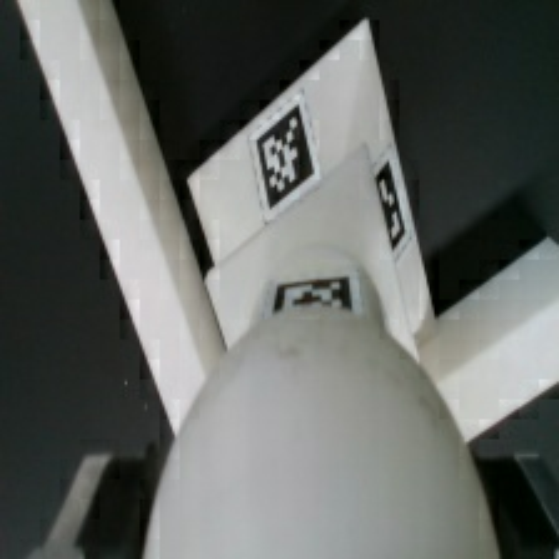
Operator: Please determine whether point (x=447, y=46) is closer to the camera than point (x=91, y=348).
(A) No
(B) Yes
Robot: (B) Yes
Operator: How far is point (x=31, y=340) from point (x=91, y=348)?
Robot: 1.2 inches
Operator: How far into the scene is point (x=180, y=358), counting from the camera?
(A) 6.8 inches
(B) 4.2 inches
(C) 1.6 inches
(D) 2.6 inches
Robot: (A) 6.8 inches
